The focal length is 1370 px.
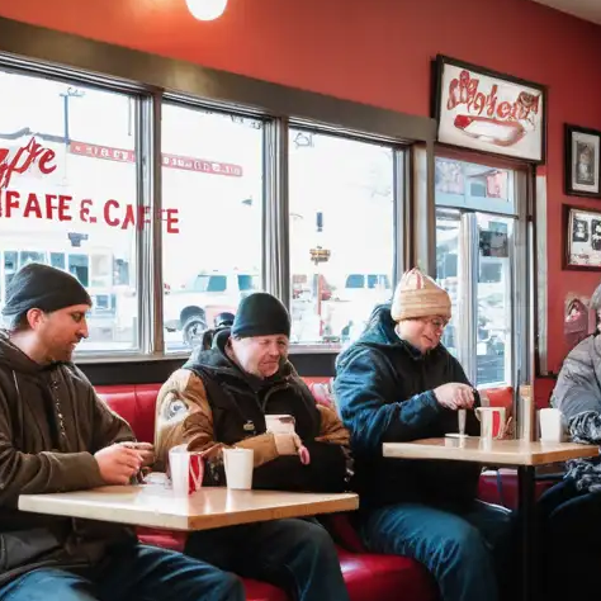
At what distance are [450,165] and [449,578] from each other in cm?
304

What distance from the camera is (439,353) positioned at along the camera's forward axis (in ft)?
17.3

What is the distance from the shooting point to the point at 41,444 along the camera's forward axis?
3777 millimetres

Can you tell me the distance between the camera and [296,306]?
625 cm

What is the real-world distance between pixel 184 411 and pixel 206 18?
170 centimetres

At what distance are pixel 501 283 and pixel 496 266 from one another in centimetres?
11

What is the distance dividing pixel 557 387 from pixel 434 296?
1.84m

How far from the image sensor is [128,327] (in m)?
5.35

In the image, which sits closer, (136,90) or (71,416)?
(71,416)

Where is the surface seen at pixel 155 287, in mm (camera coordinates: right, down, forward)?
(-568, -51, 5376)

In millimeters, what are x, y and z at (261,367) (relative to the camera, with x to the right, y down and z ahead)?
(-126, 218, 4466)

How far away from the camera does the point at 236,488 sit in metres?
3.60

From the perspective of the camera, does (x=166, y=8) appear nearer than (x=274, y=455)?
No

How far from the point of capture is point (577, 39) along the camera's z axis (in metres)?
8.12

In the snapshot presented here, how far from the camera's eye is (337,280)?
21.3ft

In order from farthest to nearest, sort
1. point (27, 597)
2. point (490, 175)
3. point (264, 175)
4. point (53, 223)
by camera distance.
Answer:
point (490, 175) → point (264, 175) → point (53, 223) → point (27, 597)

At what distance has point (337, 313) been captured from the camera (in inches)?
256

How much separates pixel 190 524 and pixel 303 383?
5.22 feet

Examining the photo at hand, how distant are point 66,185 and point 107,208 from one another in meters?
0.21

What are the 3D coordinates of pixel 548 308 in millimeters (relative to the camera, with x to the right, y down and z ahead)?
(1419, 48, 7804)

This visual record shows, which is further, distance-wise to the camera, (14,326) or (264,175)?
(264,175)

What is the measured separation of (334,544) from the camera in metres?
4.50

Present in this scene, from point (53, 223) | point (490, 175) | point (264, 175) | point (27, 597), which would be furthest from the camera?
point (490, 175)
